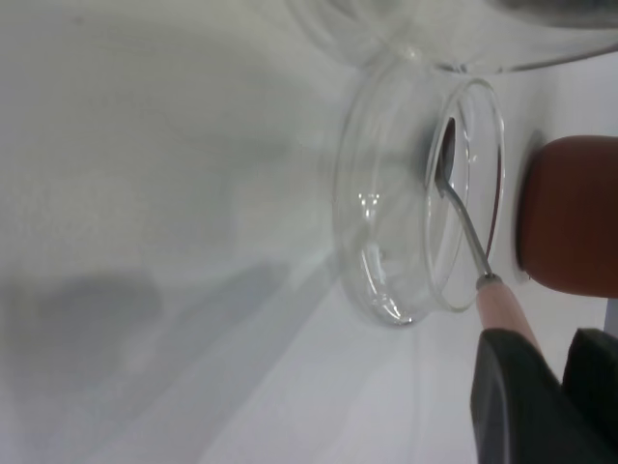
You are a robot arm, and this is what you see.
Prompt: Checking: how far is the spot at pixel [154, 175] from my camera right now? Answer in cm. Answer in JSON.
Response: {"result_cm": 11.6}

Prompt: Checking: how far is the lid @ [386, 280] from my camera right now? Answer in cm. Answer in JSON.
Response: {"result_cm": 20.7}

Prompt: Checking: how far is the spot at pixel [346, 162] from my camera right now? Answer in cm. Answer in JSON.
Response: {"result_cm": 17.6}

